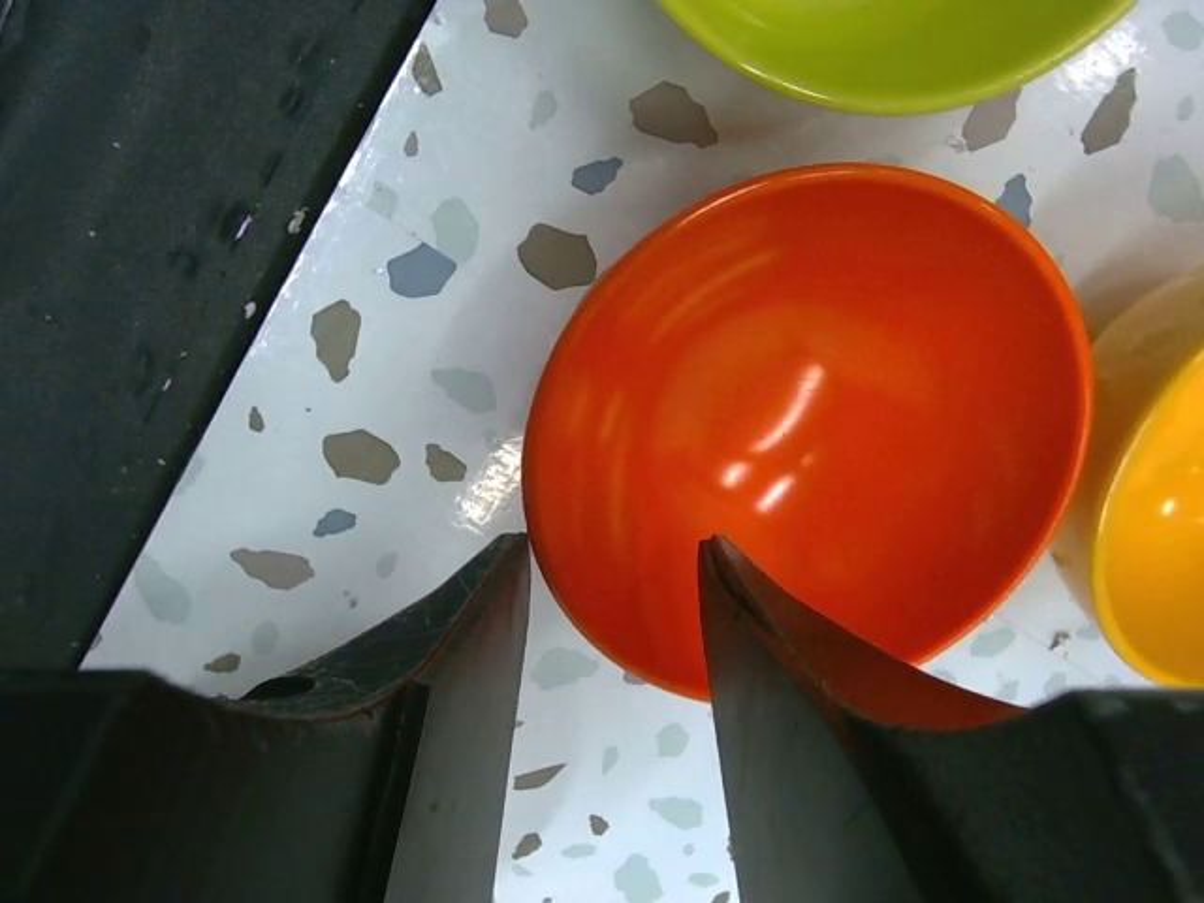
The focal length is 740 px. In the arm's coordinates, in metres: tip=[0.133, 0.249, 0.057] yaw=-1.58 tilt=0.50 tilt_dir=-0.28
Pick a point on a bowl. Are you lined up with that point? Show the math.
Bowl: pixel (830, 371)
Going straight down, the gripper lands at: (608, 545)
Offset right in the picture ≈ 0.054 m
Offset up in the picture ≈ 0.028 m
Picture right, in the arm's axes = (cos(yaw), sin(yaw)) = (cos(-1.58), sin(-1.58)) = (-0.009, -1.000)
Picture up, in the arm's axes = (-sin(yaw), cos(yaw)) = (1.000, -0.009)
Move = offset right × picture right + offset up × picture up = 0.054 × (-0.009, -1.000) + 0.028 × (1.000, -0.009) = (0.028, -0.054) m
Goal = tip + move = (0.133, 0.249) + (0.028, -0.054) = (0.161, 0.195) m
Distance to move = √(0.028² + (-0.054)²) = 0.061 m
Lined up (within 0.02 m)? 0.061 ≥ 0.02, so no
